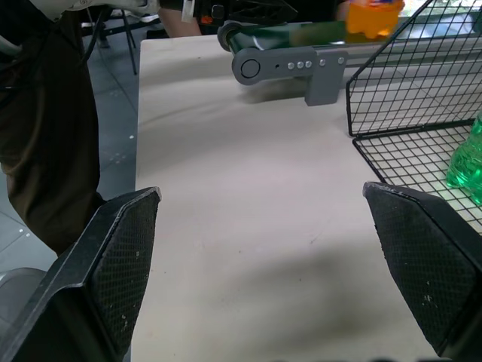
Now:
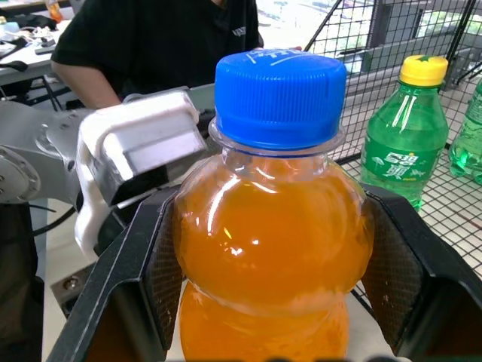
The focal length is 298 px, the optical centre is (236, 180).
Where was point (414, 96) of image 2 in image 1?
out of view
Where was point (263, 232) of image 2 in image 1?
out of view
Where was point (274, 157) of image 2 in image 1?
out of view
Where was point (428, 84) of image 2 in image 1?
out of view
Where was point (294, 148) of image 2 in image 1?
out of view
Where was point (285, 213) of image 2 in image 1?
out of view
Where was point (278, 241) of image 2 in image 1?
out of view
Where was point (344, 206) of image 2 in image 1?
out of view
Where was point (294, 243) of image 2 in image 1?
out of view
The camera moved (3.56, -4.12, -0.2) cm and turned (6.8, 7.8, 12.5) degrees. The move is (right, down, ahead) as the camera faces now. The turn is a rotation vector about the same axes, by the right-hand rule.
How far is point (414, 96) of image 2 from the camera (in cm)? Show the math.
Match in image 1: out of view, so can't triangulate
Depth by eye ≈ 23.2 cm
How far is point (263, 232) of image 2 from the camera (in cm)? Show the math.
Match in image 1: out of view, so can't triangulate
Depth by eye ≈ 6.9 cm
